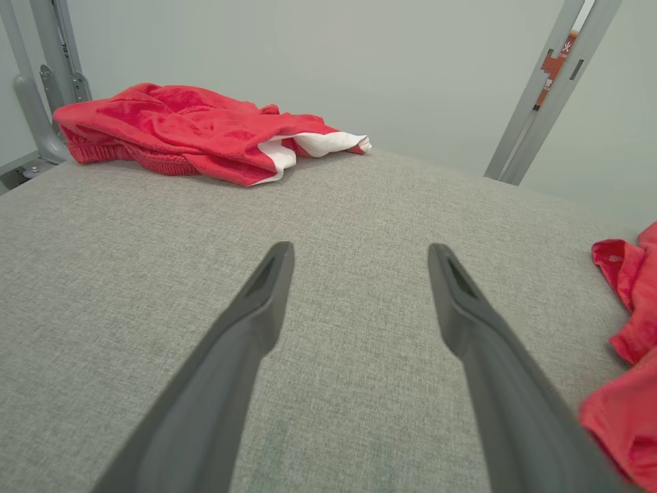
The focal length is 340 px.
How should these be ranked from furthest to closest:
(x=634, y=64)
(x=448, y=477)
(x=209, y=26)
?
(x=209, y=26)
(x=634, y=64)
(x=448, y=477)

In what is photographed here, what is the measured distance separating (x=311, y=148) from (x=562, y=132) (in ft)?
1.81

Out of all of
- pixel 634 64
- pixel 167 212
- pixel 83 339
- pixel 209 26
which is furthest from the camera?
pixel 209 26

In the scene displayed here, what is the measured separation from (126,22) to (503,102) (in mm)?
799

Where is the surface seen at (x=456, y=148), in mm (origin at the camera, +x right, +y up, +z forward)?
(272, 209, 684)

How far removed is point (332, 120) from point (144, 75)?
45.2cm

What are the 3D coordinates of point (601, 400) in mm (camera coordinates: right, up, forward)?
(125, -71, 143)

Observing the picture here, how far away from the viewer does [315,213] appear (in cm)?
27.9

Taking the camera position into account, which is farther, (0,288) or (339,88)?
(339,88)

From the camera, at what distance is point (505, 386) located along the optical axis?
0.06 m

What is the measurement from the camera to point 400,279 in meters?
0.23

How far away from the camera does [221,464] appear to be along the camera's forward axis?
0.06 metres

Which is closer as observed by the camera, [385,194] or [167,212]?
[167,212]

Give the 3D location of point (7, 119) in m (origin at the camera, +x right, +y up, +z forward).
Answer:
(-0.664, 0.263, 0.688)

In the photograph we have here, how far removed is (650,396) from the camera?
0.524 feet

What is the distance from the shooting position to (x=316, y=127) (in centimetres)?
35.2

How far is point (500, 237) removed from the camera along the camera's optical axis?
0.946 ft

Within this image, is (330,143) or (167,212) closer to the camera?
(167,212)

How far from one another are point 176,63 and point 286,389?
80.0cm

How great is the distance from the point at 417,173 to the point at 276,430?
301mm

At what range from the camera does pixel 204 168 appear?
28.4 centimetres

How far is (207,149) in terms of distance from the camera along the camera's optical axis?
28.3 cm

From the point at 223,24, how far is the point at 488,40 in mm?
511
